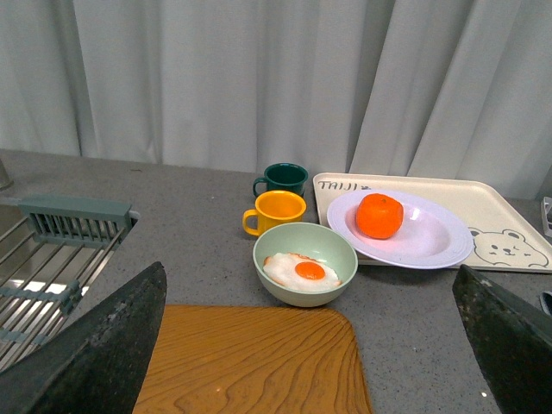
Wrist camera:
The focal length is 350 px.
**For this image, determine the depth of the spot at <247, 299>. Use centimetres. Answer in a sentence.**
Seen from the camera, the spot at <247, 299> lies at a depth of 44.4cm.

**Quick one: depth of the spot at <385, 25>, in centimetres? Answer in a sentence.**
Relative to the camera, the spot at <385, 25> sits at a depth of 57.8cm.

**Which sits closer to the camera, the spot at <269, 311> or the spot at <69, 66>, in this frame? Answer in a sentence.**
Between the spot at <69, 66> and the spot at <269, 311>, the nearer to the camera turns out to be the spot at <269, 311>.

